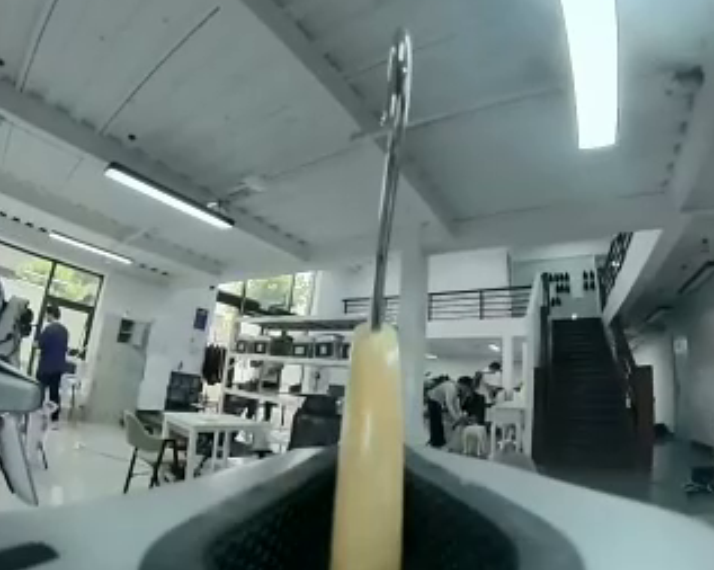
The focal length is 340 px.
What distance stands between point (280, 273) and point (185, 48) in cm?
328.7

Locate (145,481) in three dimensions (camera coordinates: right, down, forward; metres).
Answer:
(-2.079, 1.911, 2.768)

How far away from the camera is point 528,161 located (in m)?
2.18

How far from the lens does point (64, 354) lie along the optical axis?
3.64 m

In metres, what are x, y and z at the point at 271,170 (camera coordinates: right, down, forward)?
(-0.702, -0.937, 2.661)

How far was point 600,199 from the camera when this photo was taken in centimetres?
245.1

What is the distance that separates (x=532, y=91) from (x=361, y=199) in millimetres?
1697

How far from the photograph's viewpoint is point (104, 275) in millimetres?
5348

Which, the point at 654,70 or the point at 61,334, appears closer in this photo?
the point at 654,70

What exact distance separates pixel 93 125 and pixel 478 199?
319.4cm

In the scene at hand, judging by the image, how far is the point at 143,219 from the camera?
376.7 centimetres

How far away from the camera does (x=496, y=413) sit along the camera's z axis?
4.04 meters

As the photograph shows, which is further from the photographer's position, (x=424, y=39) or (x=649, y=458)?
(x=649, y=458)

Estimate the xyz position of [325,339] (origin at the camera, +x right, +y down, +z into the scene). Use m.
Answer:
(-0.303, 0.517, 3.217)

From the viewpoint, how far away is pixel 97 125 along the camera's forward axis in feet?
6.97

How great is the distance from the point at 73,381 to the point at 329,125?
5.28 meters

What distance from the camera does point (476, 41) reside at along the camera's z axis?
1.39 meters

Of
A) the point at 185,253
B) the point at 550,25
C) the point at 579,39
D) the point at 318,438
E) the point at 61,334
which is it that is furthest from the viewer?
the point at 185,253

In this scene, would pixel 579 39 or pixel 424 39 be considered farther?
pixel 424 39

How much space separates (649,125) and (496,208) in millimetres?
1430

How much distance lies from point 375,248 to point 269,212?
1.19 meters

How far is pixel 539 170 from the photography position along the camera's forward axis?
7.418 ft

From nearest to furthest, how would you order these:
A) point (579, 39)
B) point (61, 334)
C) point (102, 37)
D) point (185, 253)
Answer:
point (579, 39), point (102, 37), point (61, 334), point (185, 253)
